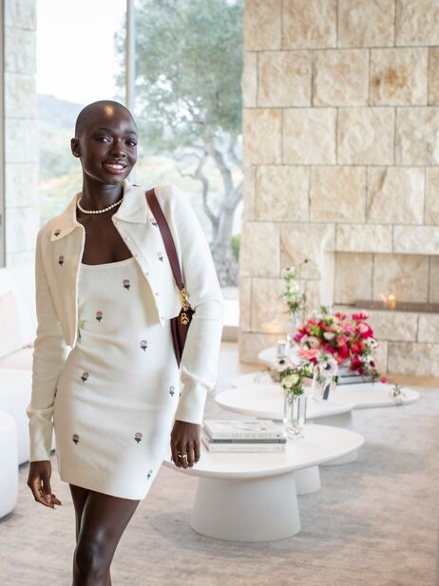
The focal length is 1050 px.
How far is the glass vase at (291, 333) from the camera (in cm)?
623.4
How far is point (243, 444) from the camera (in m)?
4.035
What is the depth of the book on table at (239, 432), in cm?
405.5
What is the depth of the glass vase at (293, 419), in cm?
427.3
